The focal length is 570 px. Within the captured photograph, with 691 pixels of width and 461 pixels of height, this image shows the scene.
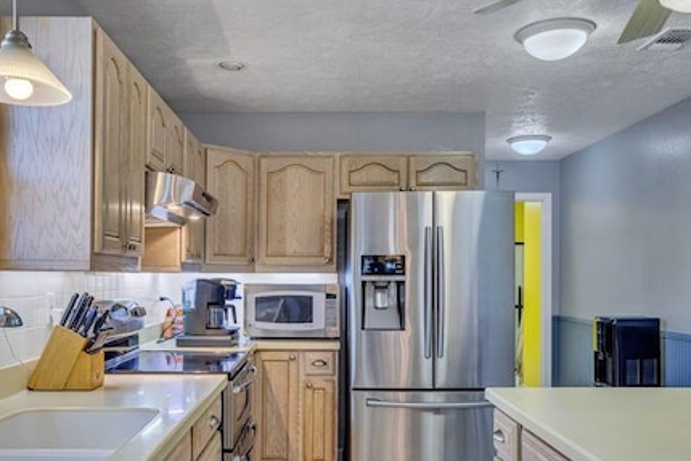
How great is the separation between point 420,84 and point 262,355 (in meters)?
1.96

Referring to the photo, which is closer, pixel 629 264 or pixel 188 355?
pixel 188 355

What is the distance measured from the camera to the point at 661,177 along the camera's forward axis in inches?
171

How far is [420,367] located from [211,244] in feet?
5.08

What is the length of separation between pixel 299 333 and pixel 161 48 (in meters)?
1.92

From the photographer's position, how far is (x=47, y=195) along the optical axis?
1.77m

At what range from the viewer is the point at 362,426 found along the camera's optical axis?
325 cm

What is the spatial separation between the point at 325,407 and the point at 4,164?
239cm

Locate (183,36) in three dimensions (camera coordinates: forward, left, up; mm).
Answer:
(2859, 818, 976)

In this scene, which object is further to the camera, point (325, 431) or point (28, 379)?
point (325, 431)

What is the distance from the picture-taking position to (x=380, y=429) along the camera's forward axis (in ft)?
10.6

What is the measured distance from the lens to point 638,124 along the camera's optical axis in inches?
184

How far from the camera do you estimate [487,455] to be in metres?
3.25

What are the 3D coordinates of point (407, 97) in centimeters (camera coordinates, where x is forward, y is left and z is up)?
(390, -40, 89)

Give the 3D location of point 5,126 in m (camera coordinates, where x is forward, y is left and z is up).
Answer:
(1.78, 1.10, 0.34)

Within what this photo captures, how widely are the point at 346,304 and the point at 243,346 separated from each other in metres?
0.68

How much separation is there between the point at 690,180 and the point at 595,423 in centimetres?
301

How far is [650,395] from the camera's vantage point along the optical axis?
193cm

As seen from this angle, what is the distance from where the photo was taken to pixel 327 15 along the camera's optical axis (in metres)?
2.65

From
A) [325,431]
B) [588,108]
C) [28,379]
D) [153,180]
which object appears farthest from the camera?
[588,108]

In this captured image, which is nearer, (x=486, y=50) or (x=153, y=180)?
(x=153, y=180)

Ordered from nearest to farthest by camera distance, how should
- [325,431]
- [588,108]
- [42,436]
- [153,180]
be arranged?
1. [42,436]
2. [153,180]
3. [325,431]
4. [588,108]

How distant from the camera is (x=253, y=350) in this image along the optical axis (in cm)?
326
